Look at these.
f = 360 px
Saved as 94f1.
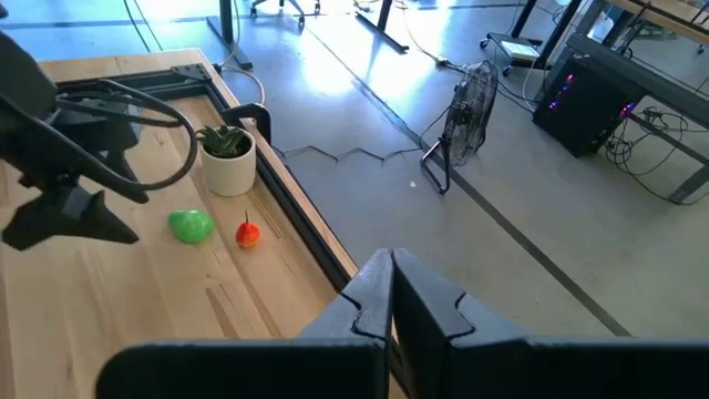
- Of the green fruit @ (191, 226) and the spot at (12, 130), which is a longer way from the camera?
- The green fruit @ (191, 226) lies farther out.
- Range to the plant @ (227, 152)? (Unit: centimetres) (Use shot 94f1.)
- 50.3 centimetres, roughly.
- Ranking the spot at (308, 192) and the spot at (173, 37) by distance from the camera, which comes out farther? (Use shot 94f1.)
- The spot at (173, 37) is more distant.
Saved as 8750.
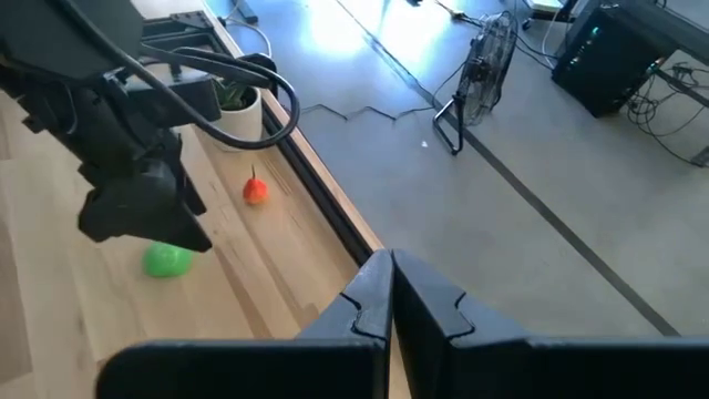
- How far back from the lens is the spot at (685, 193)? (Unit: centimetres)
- It's 207.1 centimetres away.
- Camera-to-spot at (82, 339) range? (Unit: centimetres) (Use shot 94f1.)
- Around 36.9 centimetres.
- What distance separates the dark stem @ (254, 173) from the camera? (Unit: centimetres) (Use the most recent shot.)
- It's roughly 48.2 centimetres from the lens.
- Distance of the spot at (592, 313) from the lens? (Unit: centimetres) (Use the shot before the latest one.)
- It's about 160.8 centimetres away.
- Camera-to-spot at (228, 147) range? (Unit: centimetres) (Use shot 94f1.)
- Around 50.1 centimetres.
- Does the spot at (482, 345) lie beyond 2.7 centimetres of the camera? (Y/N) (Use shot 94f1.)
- Y
